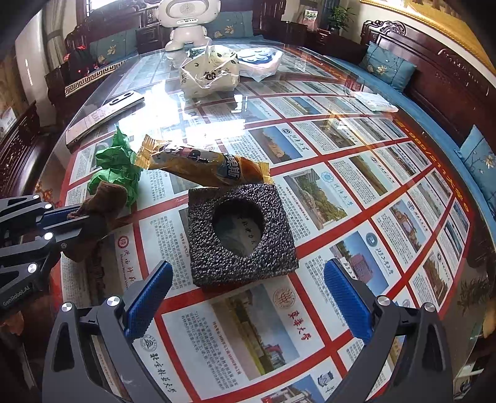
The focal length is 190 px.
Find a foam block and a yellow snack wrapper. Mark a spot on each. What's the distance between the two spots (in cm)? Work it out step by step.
Foam block: pixel (216, 265), depth: about 10.7 cm
Yellow snack wrapper: pixel (204, 167), depth: about 13.2 cm
Offset in the image plane: about 6.4 cm
Depth offset = 13.2 - 10.7 = 2.5 cm
Straight-line distance = sqrt(offset in the image plane^2 + depth offset^2) = sqrt(6.4^2 + 2.5^2) = 6.9 cm
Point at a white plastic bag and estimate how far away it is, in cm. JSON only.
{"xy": [210, 72], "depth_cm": 24.4}
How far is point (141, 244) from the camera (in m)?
0.136
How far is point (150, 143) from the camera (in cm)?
12.4
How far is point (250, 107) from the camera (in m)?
0.256
